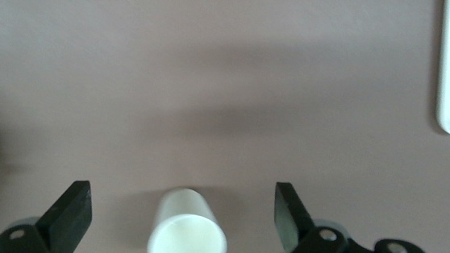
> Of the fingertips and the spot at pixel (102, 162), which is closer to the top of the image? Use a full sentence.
The spot at pixel (102, 162) is closer to the top edge than the fingertips.
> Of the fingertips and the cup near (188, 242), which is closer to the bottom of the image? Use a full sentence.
The cup near (188, 242) is closer to the bottom edge than the fingertips.
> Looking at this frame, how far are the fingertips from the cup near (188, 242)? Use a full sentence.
The cup near (188, 242) lies roughly 18.9 centimetres from the fingertips.
